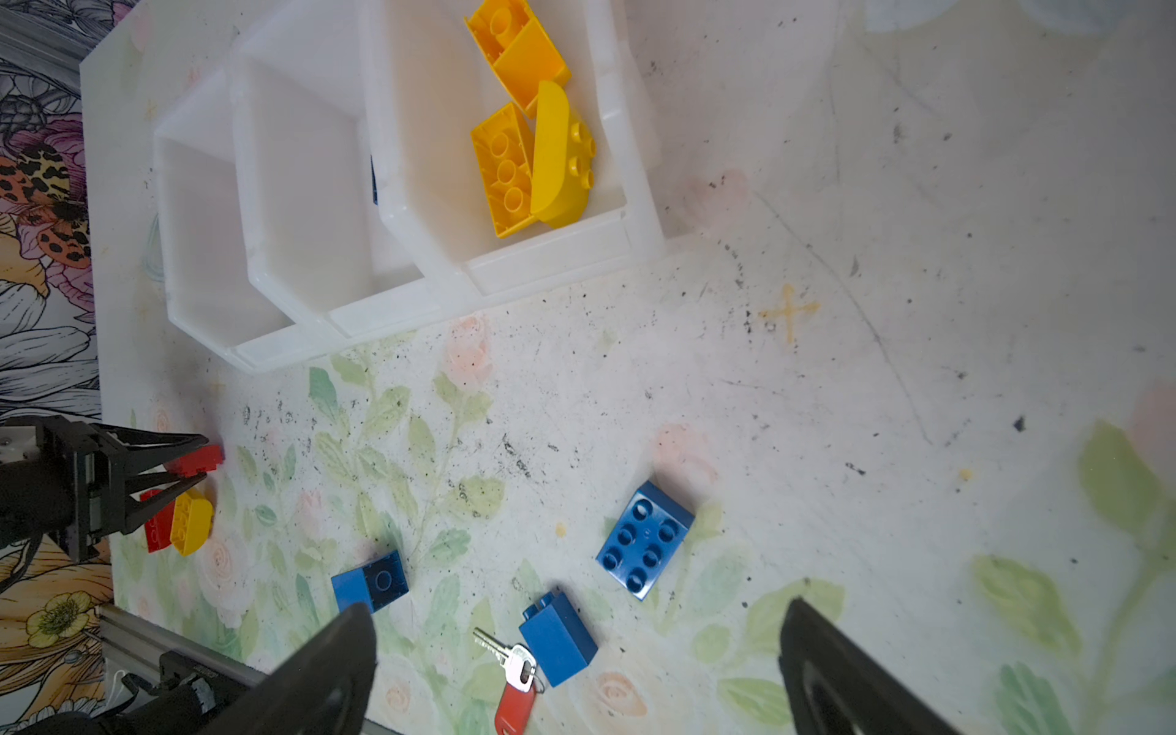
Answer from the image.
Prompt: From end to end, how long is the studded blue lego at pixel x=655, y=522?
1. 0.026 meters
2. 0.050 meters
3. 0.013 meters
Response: 2. 0.050 meters

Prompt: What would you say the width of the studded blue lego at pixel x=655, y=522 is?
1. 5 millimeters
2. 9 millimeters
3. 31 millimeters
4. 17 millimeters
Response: 3. 31 millimeters

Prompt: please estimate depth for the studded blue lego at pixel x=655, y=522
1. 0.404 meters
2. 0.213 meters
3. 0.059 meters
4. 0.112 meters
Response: 2. 0.213 meters

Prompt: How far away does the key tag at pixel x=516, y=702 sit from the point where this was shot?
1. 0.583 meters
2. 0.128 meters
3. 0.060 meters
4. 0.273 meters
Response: 4. 0.273 meters

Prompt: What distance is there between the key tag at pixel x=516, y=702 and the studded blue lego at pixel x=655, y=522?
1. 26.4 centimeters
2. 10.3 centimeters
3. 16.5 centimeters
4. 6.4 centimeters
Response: 3. 16.5 centimeters

